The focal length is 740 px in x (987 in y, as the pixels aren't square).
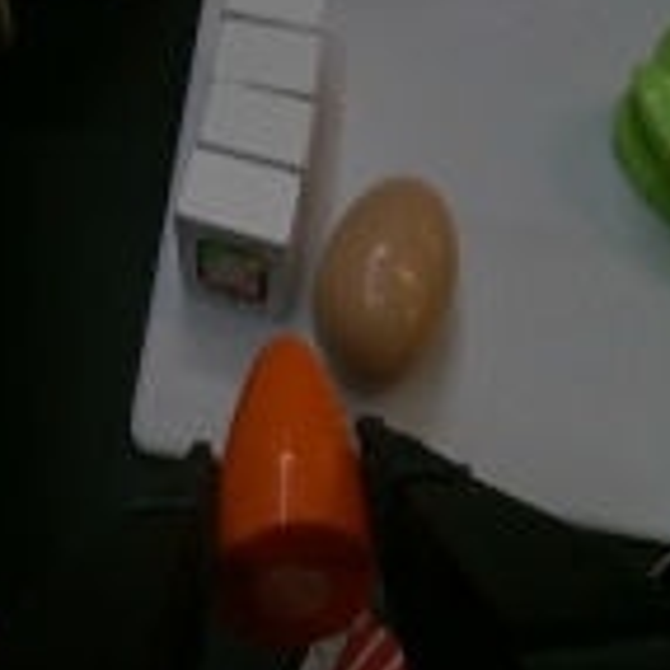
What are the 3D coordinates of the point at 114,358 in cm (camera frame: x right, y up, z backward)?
(-7.4, -0.6, -24.0)

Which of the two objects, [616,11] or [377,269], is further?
[616,11]

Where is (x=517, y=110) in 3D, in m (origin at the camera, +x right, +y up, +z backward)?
(0.070, 0.065, -0.291)

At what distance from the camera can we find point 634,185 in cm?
28.1

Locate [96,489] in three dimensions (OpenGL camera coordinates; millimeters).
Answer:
(-75, -37, -226)

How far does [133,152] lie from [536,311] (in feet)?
0.496

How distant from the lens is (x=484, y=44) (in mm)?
300

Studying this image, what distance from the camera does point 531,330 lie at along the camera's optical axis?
259mm

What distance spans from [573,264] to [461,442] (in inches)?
2.70

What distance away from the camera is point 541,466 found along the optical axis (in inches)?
9.58

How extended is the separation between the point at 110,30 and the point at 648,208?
0.696 ft

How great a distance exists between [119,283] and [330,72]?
10.3cm

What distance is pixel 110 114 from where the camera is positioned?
27.2cm

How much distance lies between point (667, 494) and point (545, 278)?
0.219 ft

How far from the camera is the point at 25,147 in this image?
264mm

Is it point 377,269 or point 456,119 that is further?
point 456,119

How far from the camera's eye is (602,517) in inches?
9.45

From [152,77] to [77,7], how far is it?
0.042m

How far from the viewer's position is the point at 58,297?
24.5 centimetres

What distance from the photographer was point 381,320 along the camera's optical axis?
216 millimetres
